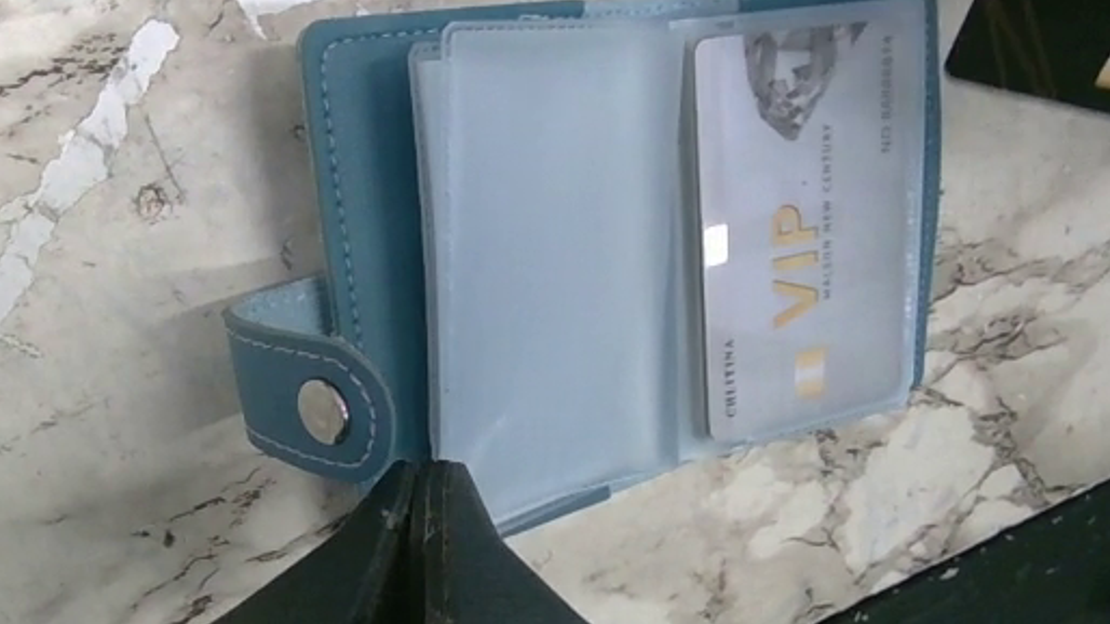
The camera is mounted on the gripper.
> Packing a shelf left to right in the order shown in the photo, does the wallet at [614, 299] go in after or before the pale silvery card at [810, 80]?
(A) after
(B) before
B
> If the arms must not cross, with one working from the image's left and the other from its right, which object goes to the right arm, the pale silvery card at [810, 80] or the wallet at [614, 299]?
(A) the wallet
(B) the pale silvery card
B
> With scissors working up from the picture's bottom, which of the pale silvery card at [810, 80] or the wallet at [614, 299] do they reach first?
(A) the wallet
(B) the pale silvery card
A
